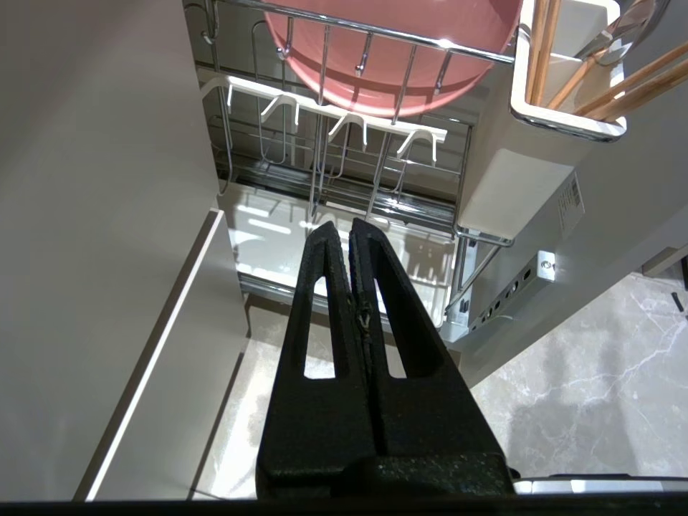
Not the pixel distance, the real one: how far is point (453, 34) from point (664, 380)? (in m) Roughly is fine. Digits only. 0.77
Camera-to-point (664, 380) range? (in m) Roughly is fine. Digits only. 0.84
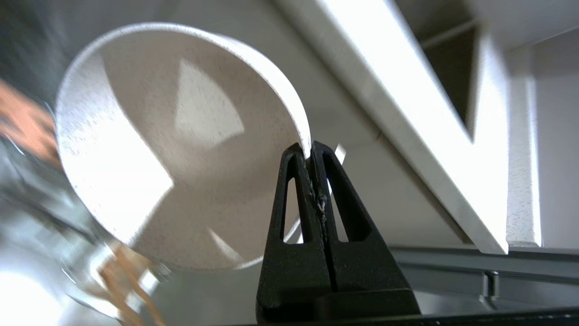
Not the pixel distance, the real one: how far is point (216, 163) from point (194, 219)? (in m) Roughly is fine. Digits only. 0.04
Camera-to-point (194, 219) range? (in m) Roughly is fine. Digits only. 0.18
